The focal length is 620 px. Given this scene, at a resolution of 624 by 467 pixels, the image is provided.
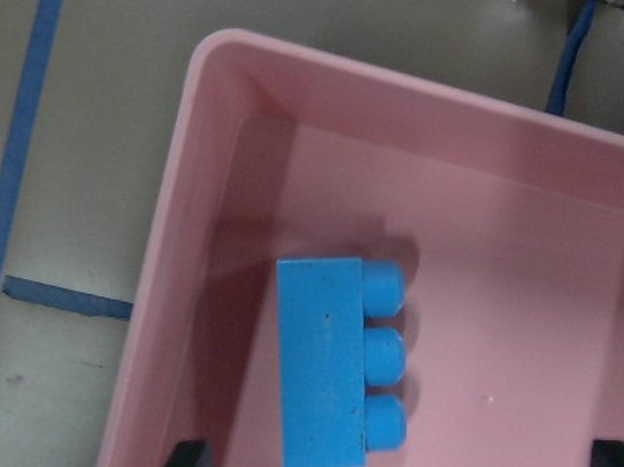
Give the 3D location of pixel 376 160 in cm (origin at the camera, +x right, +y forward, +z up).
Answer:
(3.4, 32.2, 3.8)

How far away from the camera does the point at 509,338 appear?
333 mm

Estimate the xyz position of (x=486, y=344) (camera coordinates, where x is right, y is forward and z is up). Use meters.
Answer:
(0.095, 0.332, -0.060)

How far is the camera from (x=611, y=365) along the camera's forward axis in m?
0.336

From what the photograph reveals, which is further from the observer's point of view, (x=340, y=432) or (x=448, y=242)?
(x=448, y=242)

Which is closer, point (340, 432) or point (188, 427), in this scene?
point (340, 432)

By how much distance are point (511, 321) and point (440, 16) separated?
0.168 m

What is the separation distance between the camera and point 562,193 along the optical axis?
0.328 metres

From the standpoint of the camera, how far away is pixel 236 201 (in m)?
0.318

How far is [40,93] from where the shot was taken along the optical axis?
315 millimetres

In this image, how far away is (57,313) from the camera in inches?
12.65

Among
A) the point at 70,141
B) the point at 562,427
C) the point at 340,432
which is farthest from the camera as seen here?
the point at 562,427

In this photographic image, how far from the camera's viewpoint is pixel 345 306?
11.16 inches

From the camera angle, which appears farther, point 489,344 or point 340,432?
point 489,344

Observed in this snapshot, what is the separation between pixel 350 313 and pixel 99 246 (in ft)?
0.435

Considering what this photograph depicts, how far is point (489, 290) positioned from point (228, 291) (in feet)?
0.453

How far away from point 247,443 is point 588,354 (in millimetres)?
191

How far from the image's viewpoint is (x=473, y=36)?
323 mm

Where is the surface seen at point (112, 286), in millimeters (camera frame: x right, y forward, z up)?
(-100, 322, -27)

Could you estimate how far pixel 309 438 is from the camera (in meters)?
0.285

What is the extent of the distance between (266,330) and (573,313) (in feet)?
0.550

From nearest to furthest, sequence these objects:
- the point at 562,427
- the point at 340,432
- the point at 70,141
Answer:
the point at 340,432 < the point at 70,141 < the point at 562,427

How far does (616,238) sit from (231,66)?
229 mm
